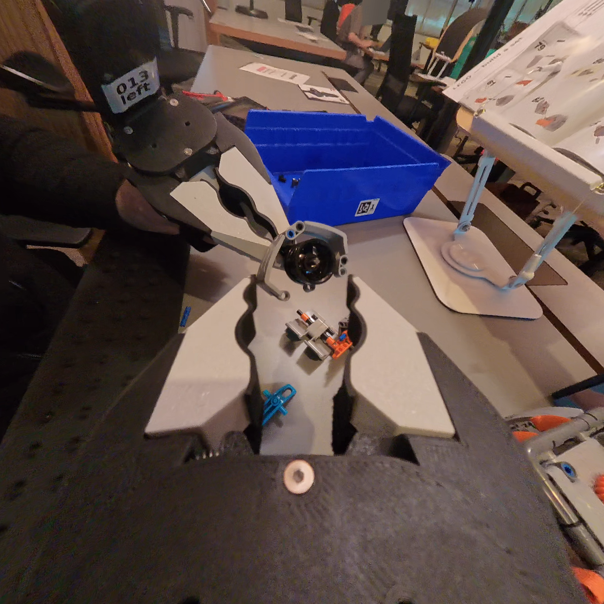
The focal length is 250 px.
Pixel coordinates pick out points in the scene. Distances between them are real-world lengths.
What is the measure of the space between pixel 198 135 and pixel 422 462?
9.06 inches

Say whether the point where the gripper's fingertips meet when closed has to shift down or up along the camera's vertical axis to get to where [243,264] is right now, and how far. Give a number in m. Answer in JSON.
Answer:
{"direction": "up", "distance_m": 0.035}

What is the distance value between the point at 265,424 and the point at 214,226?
0.557 ft

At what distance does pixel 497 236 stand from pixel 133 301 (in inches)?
24.42

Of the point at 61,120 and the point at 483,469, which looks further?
the point at 61,120

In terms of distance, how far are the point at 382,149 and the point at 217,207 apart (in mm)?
482

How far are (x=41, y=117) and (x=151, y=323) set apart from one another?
558 mm

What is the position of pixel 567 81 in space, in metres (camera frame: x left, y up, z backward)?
(-0.300, 0.250, -0.286)

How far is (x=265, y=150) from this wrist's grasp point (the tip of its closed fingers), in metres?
0.419

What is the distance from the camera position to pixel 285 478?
49 mm

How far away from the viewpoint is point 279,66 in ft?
4.107

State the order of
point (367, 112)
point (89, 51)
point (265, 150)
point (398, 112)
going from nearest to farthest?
point (89, 51)
point (265, 150)
point (367, 112)
point (398, 112)

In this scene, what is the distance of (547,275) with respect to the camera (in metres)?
0.440

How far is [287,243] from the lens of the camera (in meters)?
0.175

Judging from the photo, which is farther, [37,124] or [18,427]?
[37,124]

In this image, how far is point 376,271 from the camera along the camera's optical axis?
0.375 metres

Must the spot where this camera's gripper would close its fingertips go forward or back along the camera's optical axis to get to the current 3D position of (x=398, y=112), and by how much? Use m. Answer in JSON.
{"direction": "forward", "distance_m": 2.126}

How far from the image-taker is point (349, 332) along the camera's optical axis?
111mm

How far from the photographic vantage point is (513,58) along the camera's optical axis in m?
0.360

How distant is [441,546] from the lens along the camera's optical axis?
0.041m

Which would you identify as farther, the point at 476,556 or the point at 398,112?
the point at 398,112

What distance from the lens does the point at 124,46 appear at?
0.136m

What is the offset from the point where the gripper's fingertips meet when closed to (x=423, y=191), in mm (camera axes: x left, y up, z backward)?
(-217, 183, -300)

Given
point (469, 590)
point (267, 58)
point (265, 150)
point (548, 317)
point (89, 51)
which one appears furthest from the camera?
point (267, 58)

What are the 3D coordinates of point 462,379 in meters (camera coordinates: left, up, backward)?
(-0.047, -0.023, -0.075)

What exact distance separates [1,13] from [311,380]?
702mm

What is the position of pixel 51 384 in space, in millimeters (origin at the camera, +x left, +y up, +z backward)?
(195, -64, -197)
